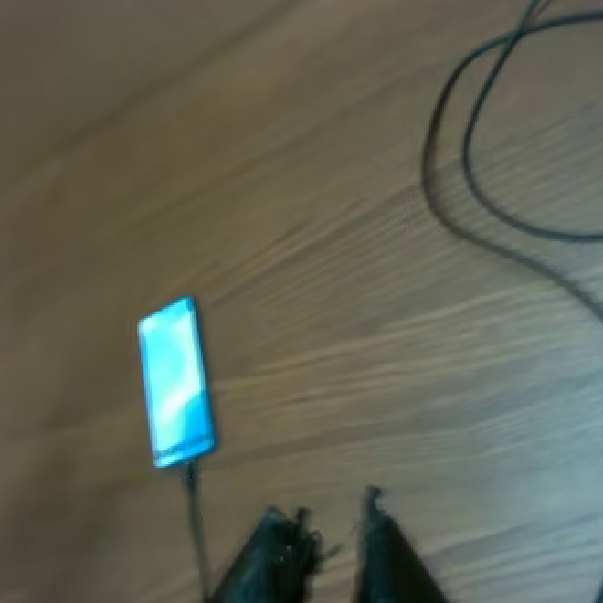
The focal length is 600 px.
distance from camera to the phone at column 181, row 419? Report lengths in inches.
22.2 inches
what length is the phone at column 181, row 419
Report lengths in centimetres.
15.7 centimetres
